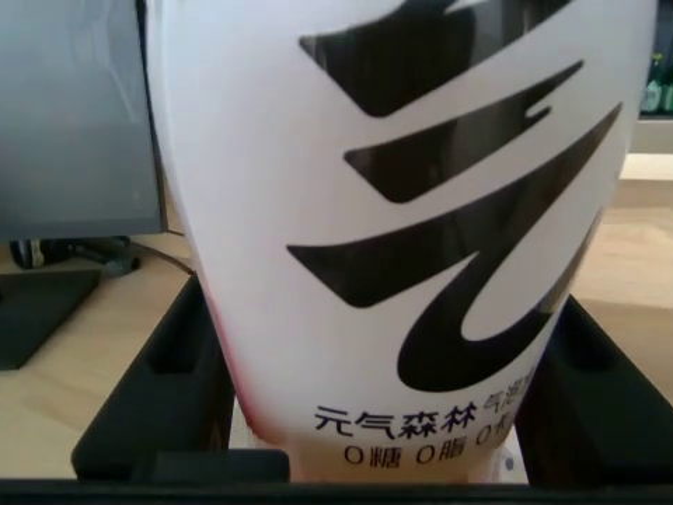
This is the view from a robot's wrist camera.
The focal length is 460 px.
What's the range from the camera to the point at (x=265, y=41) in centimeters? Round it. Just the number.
5

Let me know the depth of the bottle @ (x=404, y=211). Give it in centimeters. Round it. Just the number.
5

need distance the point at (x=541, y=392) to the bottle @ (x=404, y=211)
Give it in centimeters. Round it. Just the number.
5

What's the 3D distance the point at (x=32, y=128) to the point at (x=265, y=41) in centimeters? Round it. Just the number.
46

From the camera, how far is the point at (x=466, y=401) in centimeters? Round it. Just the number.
7

